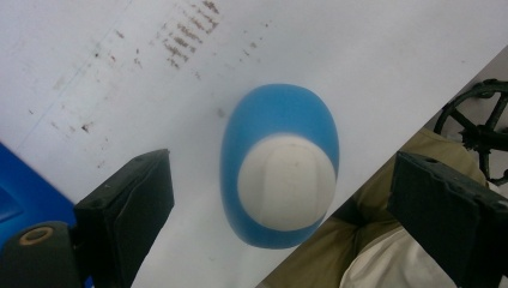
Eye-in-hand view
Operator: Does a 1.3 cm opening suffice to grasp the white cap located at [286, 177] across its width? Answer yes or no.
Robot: No
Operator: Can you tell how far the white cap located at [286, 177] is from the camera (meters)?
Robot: About 0.077 m
